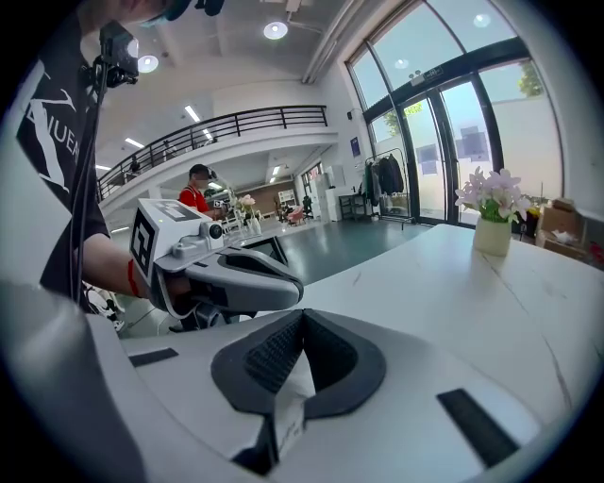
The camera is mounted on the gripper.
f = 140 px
What's the range from the camera to the point at [327, 114]?
11.7 ft or so.
Pick the nearer of the point at [392, 278] and the point at [420, 209].
The nearer one is the point at [392, 278].
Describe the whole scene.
A gripper's dark jaws are in the foreground beside a white marbled table with a vase of flowers on it. On the left, a person in a dark printed shirt has another gripper device with a black-and-white marker at their hand. Behind them is a bright, high-ceilinged room with a railed upper level, a person in red, a clothes rack and tall glass doors.
What's the depth to the point at [412, 184]?
Around 7.7 ft.
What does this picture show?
It shows a wide fisheye view from a gripper in a bright, open room, with a second gripper device, a person and a table with flowers nearby.
Which is closer: the point at [261, 159], the railed mezzanine at pixel [236, 122]?
The railed mezzanine at pixel [236, 122] is nearer the lens.
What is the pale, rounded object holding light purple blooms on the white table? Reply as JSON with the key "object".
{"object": "flower vase"}
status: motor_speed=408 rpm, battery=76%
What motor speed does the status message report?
The reported motor speed is 408 rpm.
